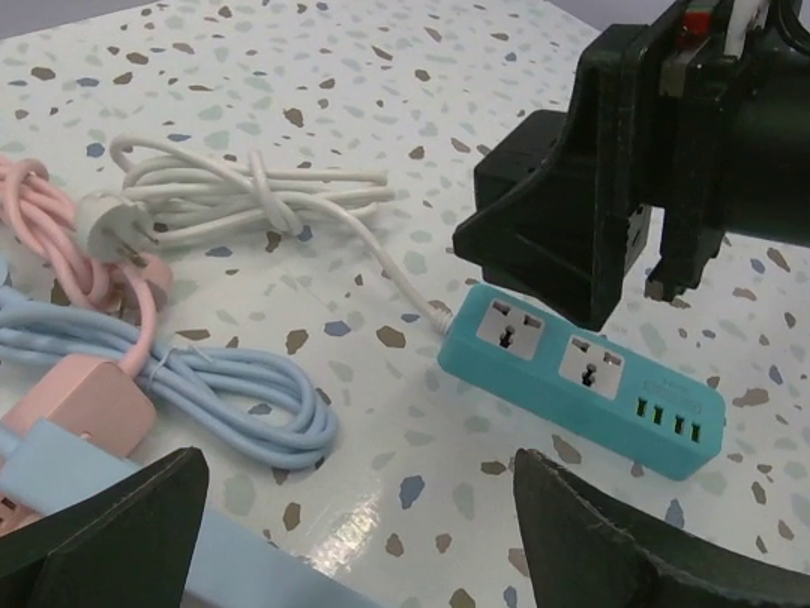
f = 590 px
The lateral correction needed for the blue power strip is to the right.
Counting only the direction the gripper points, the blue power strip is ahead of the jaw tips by one hundred twenty-six millimetres.
